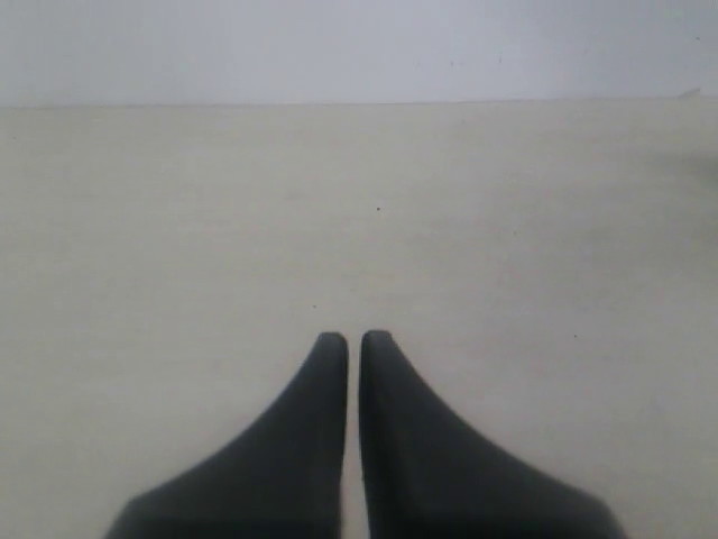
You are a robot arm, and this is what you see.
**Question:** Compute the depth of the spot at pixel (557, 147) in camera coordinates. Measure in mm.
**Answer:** 558

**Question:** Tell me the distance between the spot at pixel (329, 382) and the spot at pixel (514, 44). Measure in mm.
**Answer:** 595

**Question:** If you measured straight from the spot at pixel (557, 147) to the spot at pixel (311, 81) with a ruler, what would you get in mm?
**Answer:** 284

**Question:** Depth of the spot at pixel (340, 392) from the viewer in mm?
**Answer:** 92

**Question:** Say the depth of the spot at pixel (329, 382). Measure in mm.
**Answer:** 91

